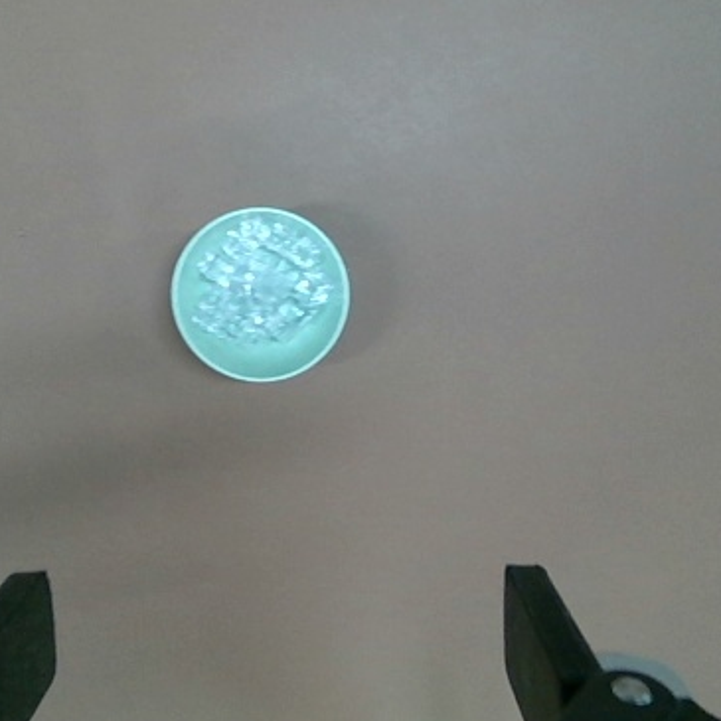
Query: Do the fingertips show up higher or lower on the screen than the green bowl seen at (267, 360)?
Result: lower
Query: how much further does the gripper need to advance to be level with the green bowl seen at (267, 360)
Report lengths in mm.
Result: 439 millimeters
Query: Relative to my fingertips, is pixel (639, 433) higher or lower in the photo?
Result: higher
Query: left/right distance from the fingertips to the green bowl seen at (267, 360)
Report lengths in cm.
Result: 3.5 centimeters to the left
